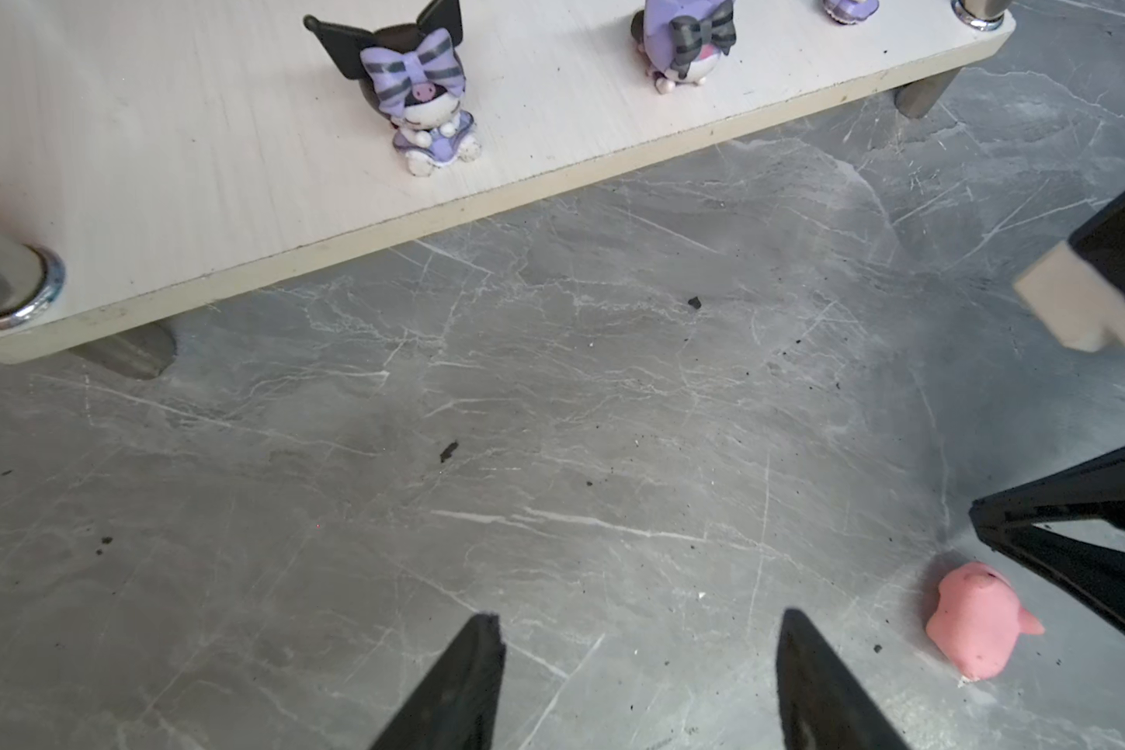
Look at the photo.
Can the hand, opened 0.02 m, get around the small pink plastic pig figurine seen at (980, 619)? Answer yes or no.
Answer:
no
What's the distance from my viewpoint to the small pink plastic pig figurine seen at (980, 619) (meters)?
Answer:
0.223 m
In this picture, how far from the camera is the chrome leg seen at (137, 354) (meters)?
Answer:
0.226 m
